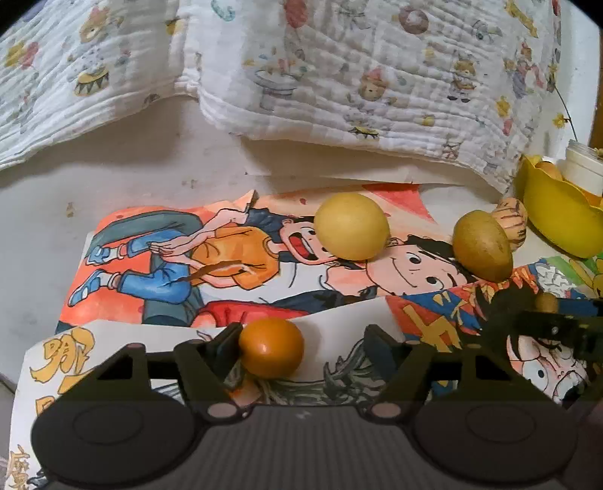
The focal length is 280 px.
**Question:** If I crop a thin strip at a time from the right side, which of the oval fruit at (x=480, y=244) or the round yellow fruit at (x=350, y=225) stays in the picture longer?
**Answer:** the round yellow fruit

**Question:** Which edge of the photo, right or left, is the oval fruit at (x=480, y=244) farther from?
**Answer:** left

